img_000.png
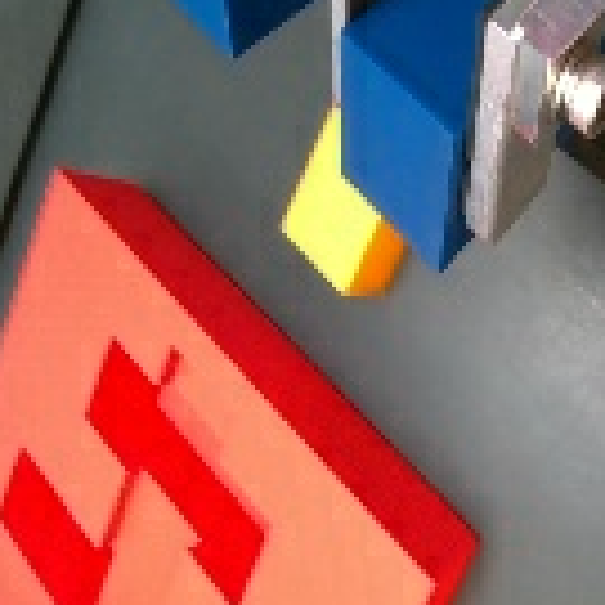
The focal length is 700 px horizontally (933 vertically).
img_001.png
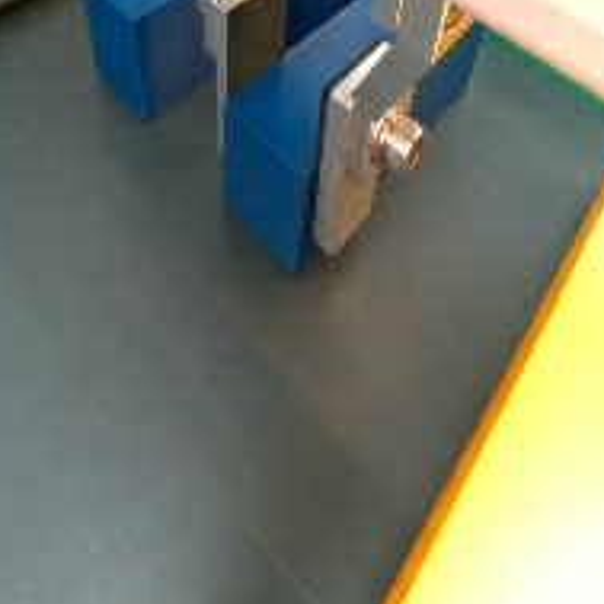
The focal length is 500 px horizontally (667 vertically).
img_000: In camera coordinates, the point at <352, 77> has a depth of 14.9 centimetres.
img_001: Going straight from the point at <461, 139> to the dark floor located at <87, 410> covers 14.1 centimetres.
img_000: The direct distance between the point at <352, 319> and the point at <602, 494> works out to 12.2 centimetres.
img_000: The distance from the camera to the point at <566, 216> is 27.0 centimetres.
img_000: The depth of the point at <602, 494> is 26.3 centimetres.
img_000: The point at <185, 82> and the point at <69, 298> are 10.3 centimetres apart.
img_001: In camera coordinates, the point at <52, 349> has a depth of 12.7 centimetres.
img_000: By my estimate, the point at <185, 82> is 37.8 centimetres from the camera.
